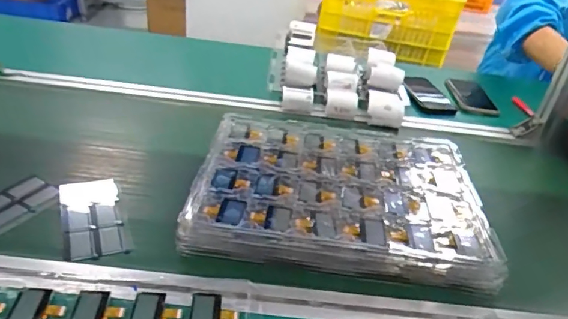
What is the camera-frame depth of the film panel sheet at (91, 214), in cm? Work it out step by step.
Edges: (88, 181), (97, 257)
Real size across the view ≈ 9.5 cm
Apparent size = sqrt((97 - 88)^2 + (257 - 181)^2) = 77 px
Focal length ≈ 460 px
Distance = focal length * real size / apparent size = 460 * 9.5 / 77 = 56.8 cm
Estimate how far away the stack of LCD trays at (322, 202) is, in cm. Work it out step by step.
Edges: (179, 213), (505, 256)
Real size across the view ≈ 44.8 cm
Apparent size = sqrt((505 - 179)^2 + (256 - 213)^2) = 329 px
Distance = focal length * real size / apparent size = 460 * 44.8 / 329 = 62.6 cm
